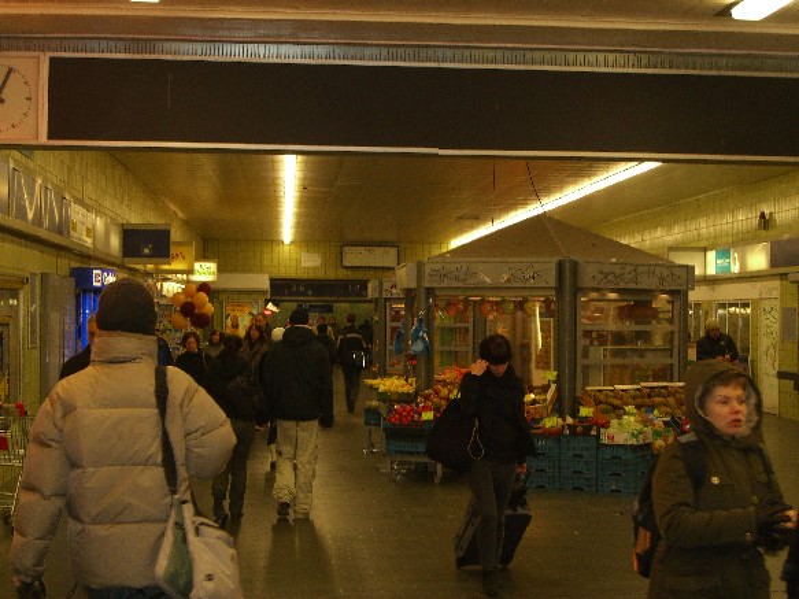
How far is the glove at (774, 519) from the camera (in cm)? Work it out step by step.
Endpoints: (758, 518), (795, 518)
Real span: about 11.5 cm
Apparent span = 795 - 758 = 37 px
Focal length: about 1570 px
Distance = focal length * real span / apparent span = 1570 * 11.5 / 37 = 488.0 cm
